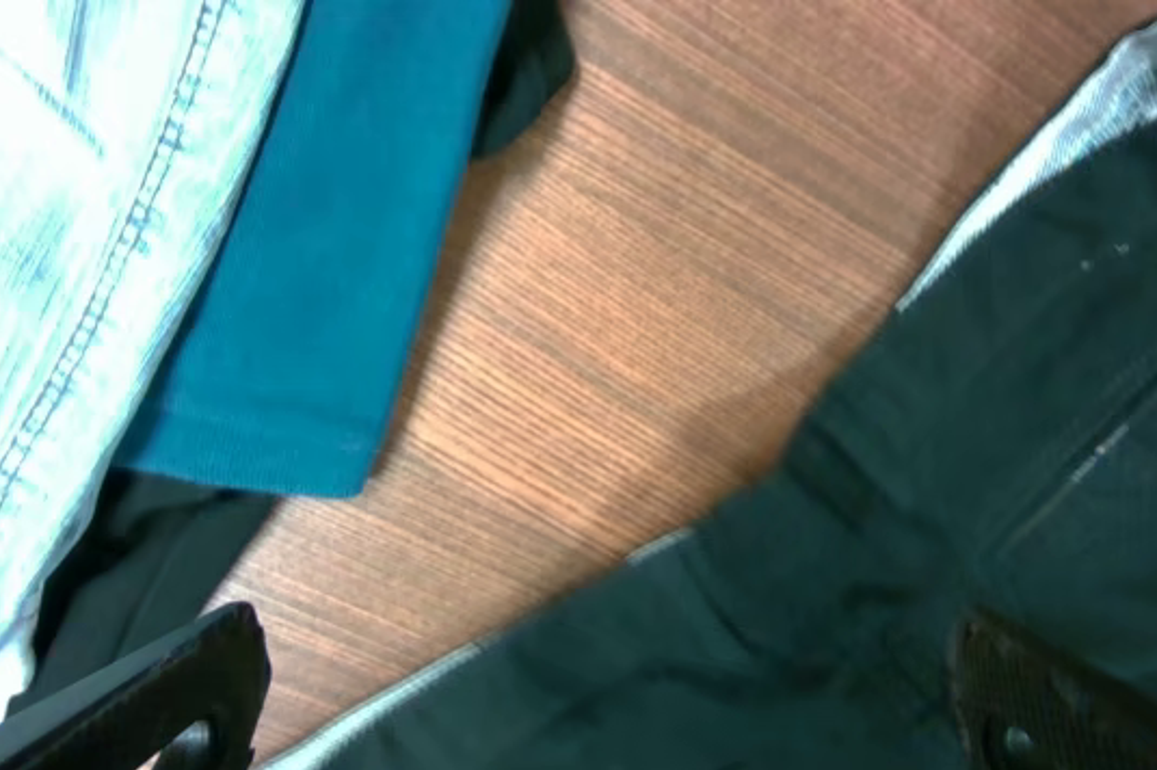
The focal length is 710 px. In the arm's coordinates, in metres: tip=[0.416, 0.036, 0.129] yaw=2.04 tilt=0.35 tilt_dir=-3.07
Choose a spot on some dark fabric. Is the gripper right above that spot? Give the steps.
Dark fabric: pixel (130, 585)
Spot straight below the gripper: (550, 436)
Error right in the image: about -0.126 m
Error up in the image: about -0.040 m
Image right, in the arm's axes = (cos(yaw), sin(yaw)) = (cos(2.04), sin(2.04)) = (-0.452, 0.892)
Image up, in the arm's axes = (-sin(yaw), cos(yaw)) = (-0.892, -0.452)
Move = error right * image right + error up * image up = -0.126 * (-0.452, 0.892) + (-0.040) * (-0.892, -0.452) = (0.093, -0.094) m
Target = tip + move = (0.416, 0.036) + (0.093, -0.094) = (0.509, -0.058) m
Distance to move = sqrt(0.093^2 + (-0.094)^2) = 0.132 m
Lined up (within 0.02 m)? 0.132 >= 0.02, so no
